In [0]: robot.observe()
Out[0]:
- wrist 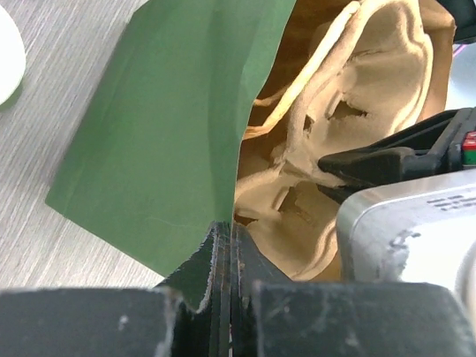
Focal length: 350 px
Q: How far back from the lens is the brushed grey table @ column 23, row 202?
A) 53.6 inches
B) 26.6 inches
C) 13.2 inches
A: C
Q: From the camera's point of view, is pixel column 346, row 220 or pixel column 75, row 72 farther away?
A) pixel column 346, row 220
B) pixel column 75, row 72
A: B
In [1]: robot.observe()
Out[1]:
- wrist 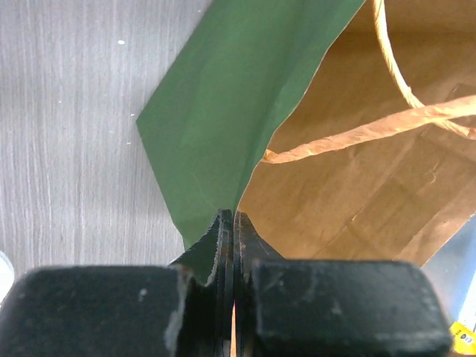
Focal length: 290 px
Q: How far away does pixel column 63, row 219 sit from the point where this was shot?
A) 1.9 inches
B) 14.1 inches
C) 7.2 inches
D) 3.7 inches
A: B
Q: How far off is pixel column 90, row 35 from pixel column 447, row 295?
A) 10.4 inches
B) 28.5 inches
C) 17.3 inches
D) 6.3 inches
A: B
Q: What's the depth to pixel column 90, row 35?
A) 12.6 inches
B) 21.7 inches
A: A
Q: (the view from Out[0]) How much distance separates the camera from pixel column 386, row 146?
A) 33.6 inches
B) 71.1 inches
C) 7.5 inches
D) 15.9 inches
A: C
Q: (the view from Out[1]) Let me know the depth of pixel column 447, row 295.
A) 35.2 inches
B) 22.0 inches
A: B
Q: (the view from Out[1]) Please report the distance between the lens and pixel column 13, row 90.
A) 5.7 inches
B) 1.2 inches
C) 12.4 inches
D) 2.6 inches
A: C
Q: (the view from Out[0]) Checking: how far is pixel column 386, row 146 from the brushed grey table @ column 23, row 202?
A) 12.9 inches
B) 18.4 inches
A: A
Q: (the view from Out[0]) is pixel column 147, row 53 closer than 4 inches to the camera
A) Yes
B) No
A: B
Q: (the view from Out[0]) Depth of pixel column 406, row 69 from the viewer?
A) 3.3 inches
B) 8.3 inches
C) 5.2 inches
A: B
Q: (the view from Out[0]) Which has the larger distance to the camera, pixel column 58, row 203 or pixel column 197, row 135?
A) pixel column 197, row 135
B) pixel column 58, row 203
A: B
